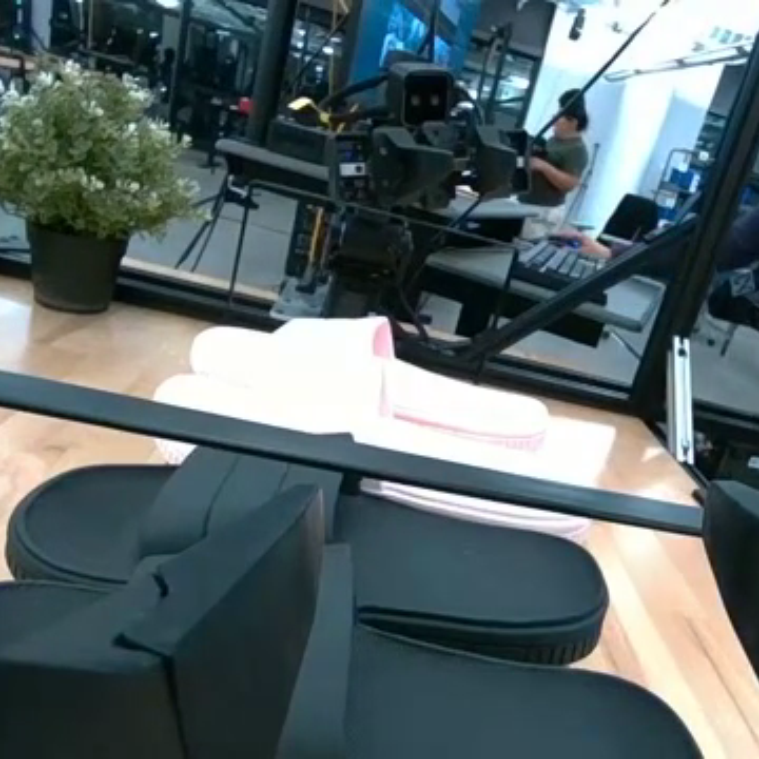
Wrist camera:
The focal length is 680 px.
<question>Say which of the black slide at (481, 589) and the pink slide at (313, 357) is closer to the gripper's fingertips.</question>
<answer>the black slide</answer>
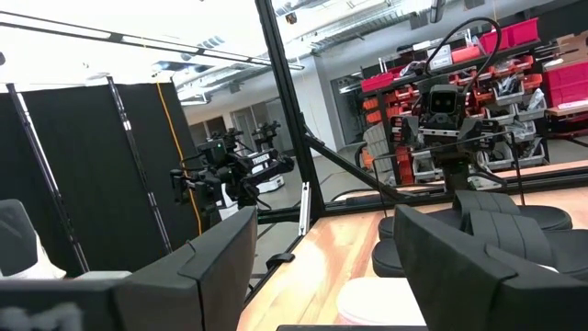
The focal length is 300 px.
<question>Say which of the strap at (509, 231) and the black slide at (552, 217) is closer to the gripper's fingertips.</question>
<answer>the strap</answer>
